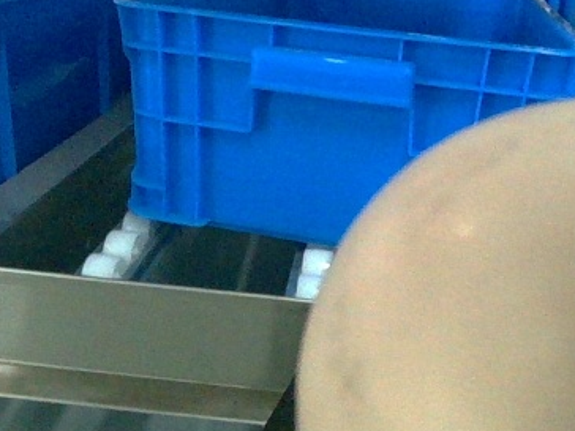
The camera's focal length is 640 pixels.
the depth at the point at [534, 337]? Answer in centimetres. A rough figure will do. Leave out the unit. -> 7
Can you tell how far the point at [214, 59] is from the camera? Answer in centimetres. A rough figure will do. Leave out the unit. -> 43
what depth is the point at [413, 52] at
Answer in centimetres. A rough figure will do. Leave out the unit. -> 39
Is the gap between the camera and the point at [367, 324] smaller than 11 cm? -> yes
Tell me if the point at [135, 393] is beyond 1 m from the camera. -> no
